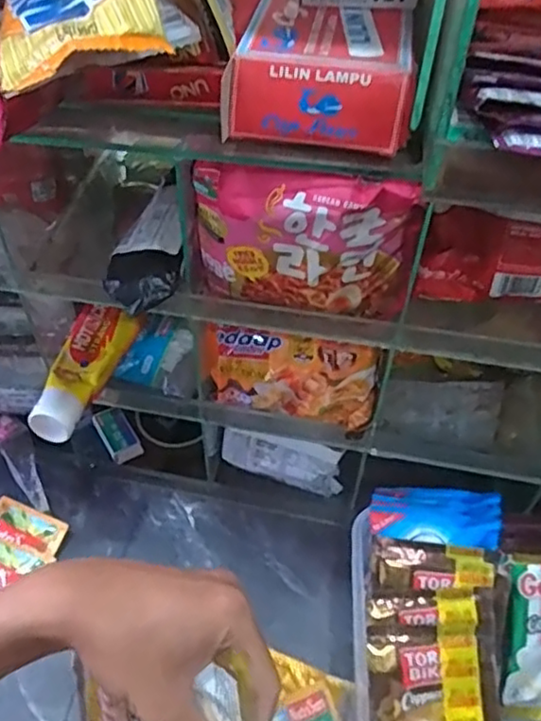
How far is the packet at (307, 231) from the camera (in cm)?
37.1
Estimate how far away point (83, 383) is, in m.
0.493
